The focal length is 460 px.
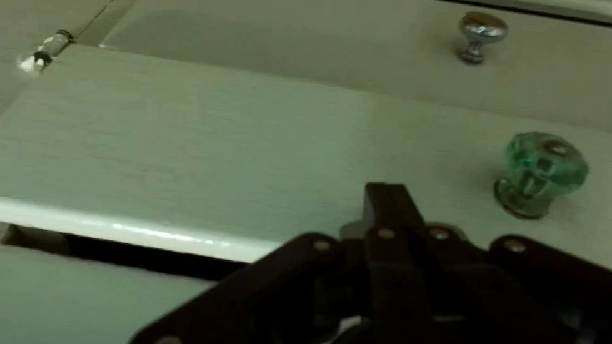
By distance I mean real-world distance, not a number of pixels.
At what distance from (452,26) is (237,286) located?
29.5cm

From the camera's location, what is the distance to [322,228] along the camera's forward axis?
16.9cm

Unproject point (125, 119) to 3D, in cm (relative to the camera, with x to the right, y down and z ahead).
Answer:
(-7.8, -2.3, 19.6)

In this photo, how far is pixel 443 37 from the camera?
0.324 meters

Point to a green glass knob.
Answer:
[541,170]

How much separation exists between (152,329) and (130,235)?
8.1cm

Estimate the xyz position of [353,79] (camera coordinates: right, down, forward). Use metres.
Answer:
(0.029, -0.056, 0.278)

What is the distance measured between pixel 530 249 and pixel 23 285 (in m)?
0.177

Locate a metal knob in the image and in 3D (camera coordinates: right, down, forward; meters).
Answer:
(481,33), at (0.110, -0.087, 0.288)

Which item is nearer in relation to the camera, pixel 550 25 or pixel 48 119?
pixel 48 119

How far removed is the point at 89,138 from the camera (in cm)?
18.6

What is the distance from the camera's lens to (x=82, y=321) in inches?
6.60

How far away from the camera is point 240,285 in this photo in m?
0.103

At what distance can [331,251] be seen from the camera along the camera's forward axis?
118mm

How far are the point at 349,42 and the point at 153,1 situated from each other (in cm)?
14.0

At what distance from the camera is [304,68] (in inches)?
11.12

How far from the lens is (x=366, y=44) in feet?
1.003

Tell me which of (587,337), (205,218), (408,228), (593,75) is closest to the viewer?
(587,337)
